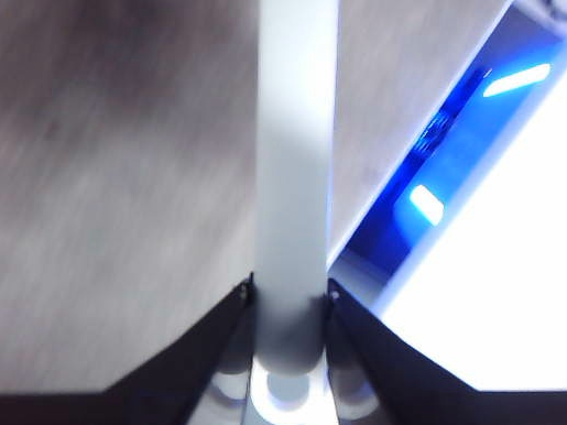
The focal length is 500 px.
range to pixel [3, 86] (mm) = 238
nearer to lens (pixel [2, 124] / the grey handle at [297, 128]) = grey handle at [297, 128]
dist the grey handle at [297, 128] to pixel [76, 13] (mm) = 174
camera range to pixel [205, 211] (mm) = 249
